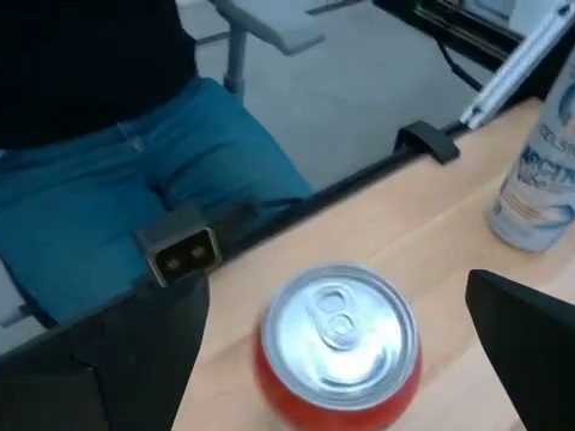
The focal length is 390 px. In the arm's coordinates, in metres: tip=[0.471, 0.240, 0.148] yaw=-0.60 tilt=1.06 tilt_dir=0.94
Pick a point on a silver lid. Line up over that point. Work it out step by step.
Silver lid: at (338, 322)
Going straight down, the gripper lands at: (331, 336)
Offset right in the image ≈ 0.002 m
Offset up in the image ≈ 0.005 m
Image right, in the arm's axes = (cos(yaw), sin(yaw)) = (cos(-0.60), sin(-0.60)) = (0.825, -0.565)
Image up, in the arm's axes = (-sin(yaw), cos(yaw)) = (0.565, 0.825)
Move = offset right · image right + offset up · image up = 0.002 · (0.825, -0.565) + 0.005 · (0.565, 0.825) = (0.004, 0.003) m
Target = tip + move = (0.471, 0.240) + (0.004, 0.003) = (0.475, 0.243) m
Distance to move = √(0.004² + 0.003²) = 0.005 m
Lined up before moving (within 0.02 m)? 0.005 < 0.02, so yes
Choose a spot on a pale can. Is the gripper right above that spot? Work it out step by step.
Pale can: at (568, 156)
Going straight down, the gripper lands at: (331, 336)
Offset right in the image ≈ 0.154 m
Offset up in the image ≈ 0.127 m
Image right, in the arm's axes = (cos(yaw), sin(yaw)) = (cos(-0.60), sin(-0.60)) = (0.825, -0.565)
Image up, in the arm's axes = (-sin(yaw), cos(yaw)) = (0.565, 0.825)
Move = offset right · image right + offset up · image up = 0.154 · (0.825, -0.565) + 0.127 · (0.565, 0.825) = (0.199, 0.018) m
Target = tip + move = (0.471, 0.240) + (0.199, 0.018) = (0.670, 0.258) m
Distance to move = √(0.199² + 0.018²) = 0.200 m
Lined up (within 0.02 m)? 0.200 ≥ 0.02, so no
